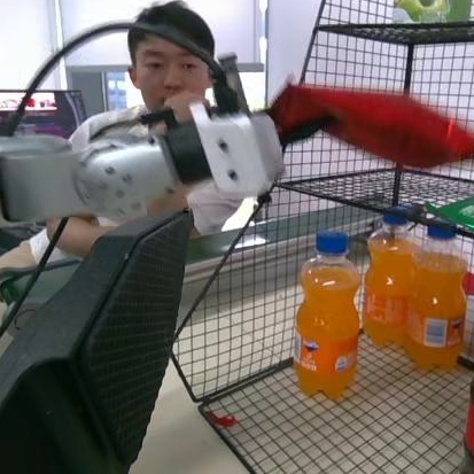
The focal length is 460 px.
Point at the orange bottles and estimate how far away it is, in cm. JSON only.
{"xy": [327, 319], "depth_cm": 41.3}
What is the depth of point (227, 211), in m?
1.070
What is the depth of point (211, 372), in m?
0.470
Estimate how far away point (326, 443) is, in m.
0.380
